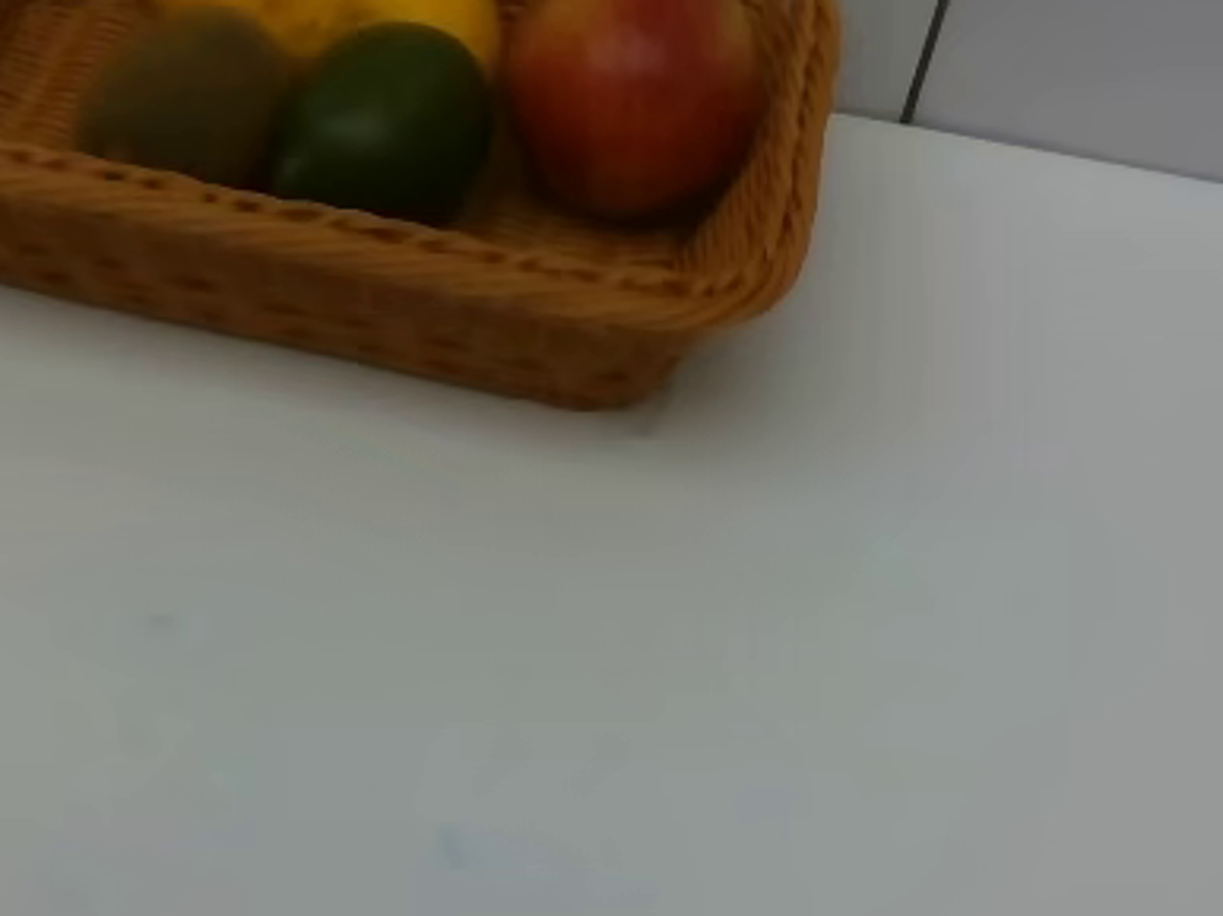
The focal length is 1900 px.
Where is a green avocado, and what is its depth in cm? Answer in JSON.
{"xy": [384, 134], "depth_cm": 54.3}
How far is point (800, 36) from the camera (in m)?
0.59
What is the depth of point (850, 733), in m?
0.49
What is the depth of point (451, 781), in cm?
46.7
